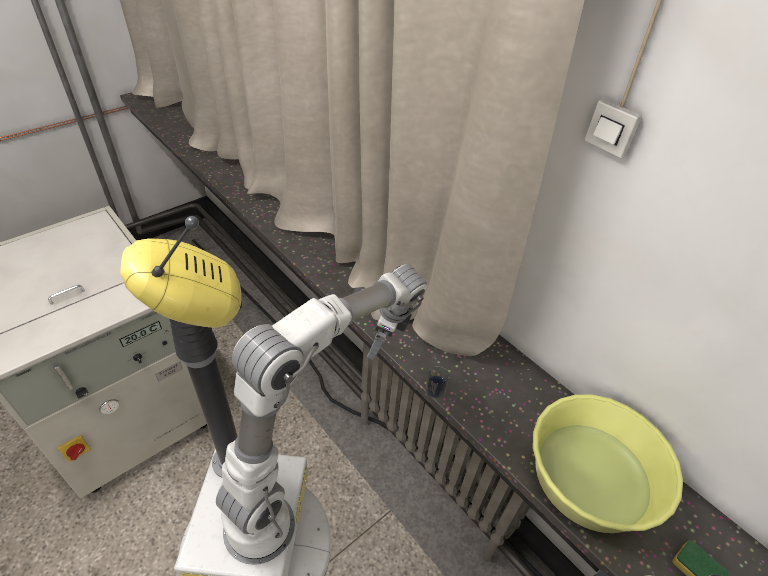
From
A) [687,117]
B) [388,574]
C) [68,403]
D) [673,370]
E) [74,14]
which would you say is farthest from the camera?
[74,14]

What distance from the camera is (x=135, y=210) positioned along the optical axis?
3.067 meters

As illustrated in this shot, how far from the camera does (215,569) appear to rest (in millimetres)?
1049

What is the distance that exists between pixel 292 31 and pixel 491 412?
1221 mm

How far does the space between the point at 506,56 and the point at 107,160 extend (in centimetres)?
258.7

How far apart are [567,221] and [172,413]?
171.3 centimetres

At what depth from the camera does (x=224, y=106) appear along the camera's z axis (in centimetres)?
209.5

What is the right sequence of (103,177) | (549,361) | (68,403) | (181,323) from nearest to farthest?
(181,323)
(549,361)
(68,403)
(103,177)

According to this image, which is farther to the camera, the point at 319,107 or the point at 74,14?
the point at 74,14

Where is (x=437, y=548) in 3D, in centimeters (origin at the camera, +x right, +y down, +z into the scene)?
(21.3, 103.8, 207.6)

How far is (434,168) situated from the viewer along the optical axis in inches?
52.41

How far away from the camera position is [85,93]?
261.9 centimetres

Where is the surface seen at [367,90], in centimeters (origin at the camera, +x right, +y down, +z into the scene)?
(-4.2, -50.5, 133.3)

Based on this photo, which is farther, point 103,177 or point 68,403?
point 103,177

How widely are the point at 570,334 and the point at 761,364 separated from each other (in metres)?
0.454

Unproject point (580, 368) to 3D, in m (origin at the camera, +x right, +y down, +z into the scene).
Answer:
(0.552, 0.226, 1.463)

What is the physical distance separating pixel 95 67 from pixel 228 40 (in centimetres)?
120.4

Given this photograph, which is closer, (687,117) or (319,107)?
(687,117)

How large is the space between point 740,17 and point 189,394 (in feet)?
6.836

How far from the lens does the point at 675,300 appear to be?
1.149m

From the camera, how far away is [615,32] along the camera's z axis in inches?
39.60

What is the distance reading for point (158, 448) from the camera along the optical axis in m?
2.207

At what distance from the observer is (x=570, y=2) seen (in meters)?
0.897
